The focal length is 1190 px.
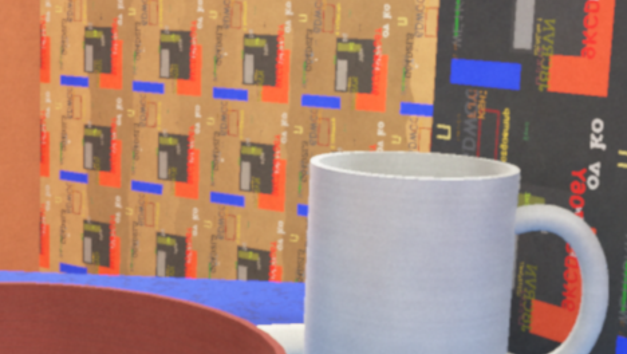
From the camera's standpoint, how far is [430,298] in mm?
439

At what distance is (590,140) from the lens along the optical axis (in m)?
0.494

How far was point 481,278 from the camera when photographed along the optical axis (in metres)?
0.446

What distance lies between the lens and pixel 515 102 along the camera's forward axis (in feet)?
1.727
